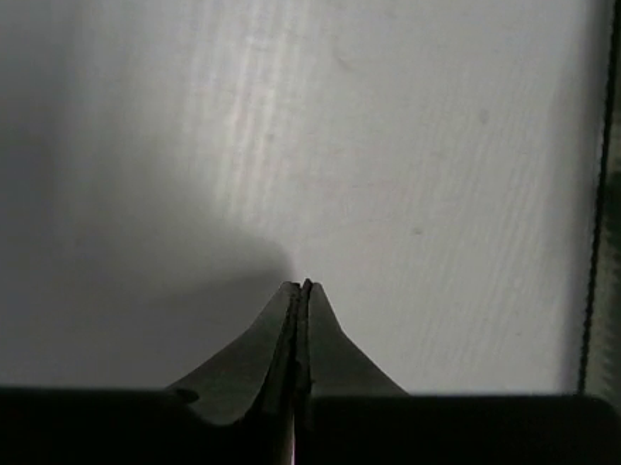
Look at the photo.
(1) Where along the depth axis is the spot at (599, 361), counting from the camera (millimetres)?
Solution: Around 205 millimeters.
(2) How far does the camera sit from the spot at (362, 19) (millimetres)?
Solution: The camera is 155 millimeters from the spot at (362, 19).
(3) Which object lies further away from the lens, the spot at (116, 51) or the spot at (415, 390)?
Solution: The spot at (415, 390) is deeper.
(4) What's the depth of the spot at (450, 287) in this frame (millimetres)?
Solution: Approximately 183 millimeters.
(5) What depth would a depth sensor at the camera report for the spot at (253, 137) (millimetres)?
Solution: Roughly 153 millimeters.
(6) How much distance lies between the spot at (599, 361) and the spot at (362, 19), point to point (millimetres)?
Solution: 152 millimeters or so.
